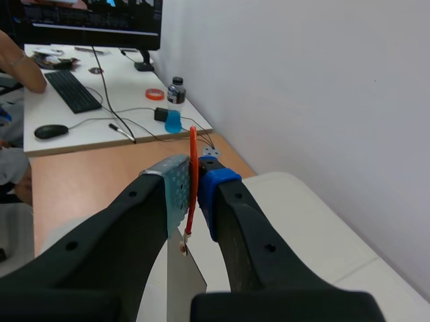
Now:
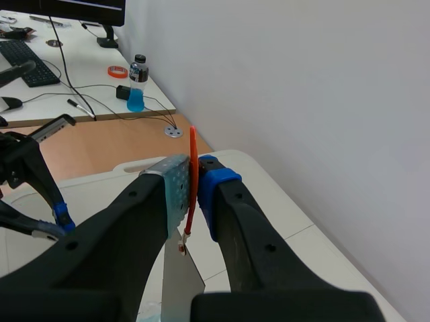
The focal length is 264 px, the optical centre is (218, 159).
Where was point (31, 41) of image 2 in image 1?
[75, 70]
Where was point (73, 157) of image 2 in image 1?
[115, 181]
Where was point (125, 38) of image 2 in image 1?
[161, 61]
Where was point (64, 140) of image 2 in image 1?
[106, 164]
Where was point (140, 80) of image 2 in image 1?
[177, 101]
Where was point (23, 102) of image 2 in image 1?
[69, 129]
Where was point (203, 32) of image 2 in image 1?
[240, 51]
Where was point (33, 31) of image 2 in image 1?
[77, 60]
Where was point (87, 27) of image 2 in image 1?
[126, 53]
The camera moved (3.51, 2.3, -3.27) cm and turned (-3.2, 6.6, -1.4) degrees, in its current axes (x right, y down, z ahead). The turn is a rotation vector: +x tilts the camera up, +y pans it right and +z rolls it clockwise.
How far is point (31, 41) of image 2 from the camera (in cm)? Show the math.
Match in image 1: (75, 70)
Lens distortion: too large to triangulate
Depth ~ 127.2 cm
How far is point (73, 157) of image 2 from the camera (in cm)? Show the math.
Match in image 1: (115, 181)
Lens distortion: small
With the camera's turn undone = (115, 181) rotated by (3.2, -6.6, 1.4) degrees = (78, 164)
Disparity in y = 164 - 157 = 7 px, too small to triangulate
Depth ~ 81.4 cm
